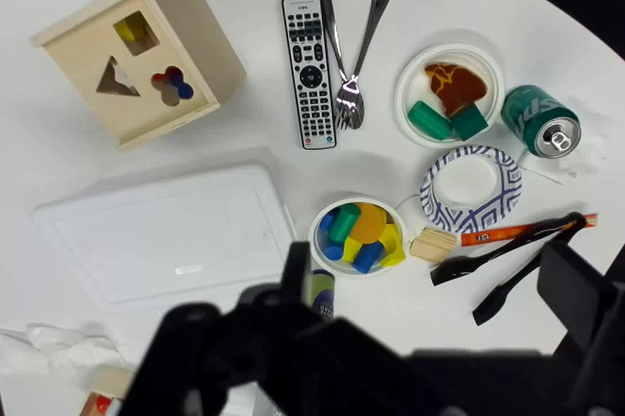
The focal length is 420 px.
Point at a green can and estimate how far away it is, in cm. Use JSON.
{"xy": [541, 121], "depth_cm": 51.0}
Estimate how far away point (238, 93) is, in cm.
60.3
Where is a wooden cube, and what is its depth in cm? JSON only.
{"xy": [143, 75], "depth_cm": 45.0}
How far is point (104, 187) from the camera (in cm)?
67.1
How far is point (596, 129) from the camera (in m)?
0.629
